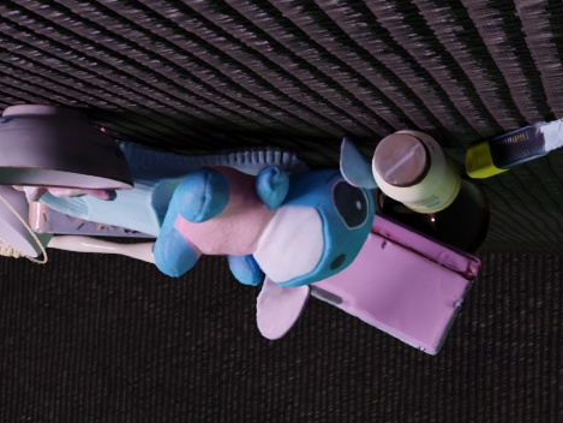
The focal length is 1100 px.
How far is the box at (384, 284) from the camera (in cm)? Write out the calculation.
Opposite edges: (314, 282), (440, 347)
True size parallel to the image plane ≈ 14.7 cm
Size in pixels = sqrt((440 - 314)^2 + (347 - 282)^2) = 142 px
Distance from the camera = focal length * true size / size in pixels = 1100 * 14.7 / 142 = 113.9 cm
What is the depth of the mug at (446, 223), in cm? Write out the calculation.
Opposite edges: (383, 196), (484, 240)
True size parallel to the image plane ≈ 11.7 cm
Size in pixels = sqrt((484 - 383)^2 + (240 - 196)^2) = 110 px
Distance from the camera = focal length * true size / size in pixels = 1100 * 11.7 / 110 = 117.0 cm
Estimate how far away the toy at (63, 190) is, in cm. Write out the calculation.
Opposite edges: (29, 202), (127, 164)
True size parallel to the image plane ≈ 9.2 cm
Size in pixels = sqrt((127 - 29)^2 + (202 - 164)^2) = 105 px
Distance from the camera = focal length * true size / size in pixels = 1100 * 9.2 / 105 = 96.4 cm
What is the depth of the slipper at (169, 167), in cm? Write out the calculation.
Opposite edges: (30, 219), (306, 167)
True size parallel to the image plane ≈ 26.1 cm
Size in pixels = sqrt((306 - 30)^2 + (219 - 167)^2) = 281 px
Distance from the camera = focal length * true size / size in pixels = 1100 * 26.1 / 281 = 102.2 cm
